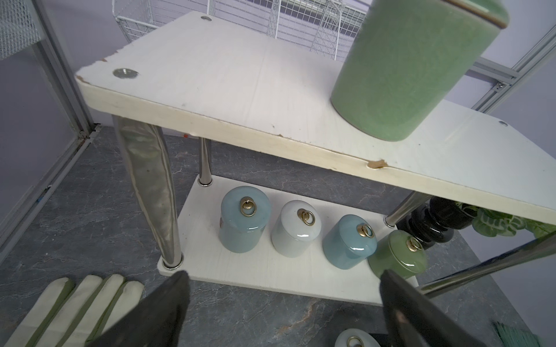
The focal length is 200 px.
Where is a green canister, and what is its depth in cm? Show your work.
Pixel: (400, 256)
Edges: (371, 268), (421, 245)
Apparent span = √((421 - 371)² + (268 - 245)²) = 55 px
True span ≈ 10.0 cm
Depth = focal length × true span / apparent span = 200 × 10.0 / 55 = 36.4 cm
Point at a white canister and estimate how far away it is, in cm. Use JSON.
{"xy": [298, 227], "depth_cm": 32.0}
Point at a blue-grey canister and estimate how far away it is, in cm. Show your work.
Pixel: (246, 204)
Edges: (242, 252), (247, 186)
Apparent span = √((247 - 242)² + (252 - 186)²) = 66 px
True span ≈ 10.9 cm
Depth = focal length × true span / apparent span = 200 × 10.9 / 66 = 33.0 cm
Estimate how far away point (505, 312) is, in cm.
50.8
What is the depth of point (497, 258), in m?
0.278
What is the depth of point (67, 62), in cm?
43.3
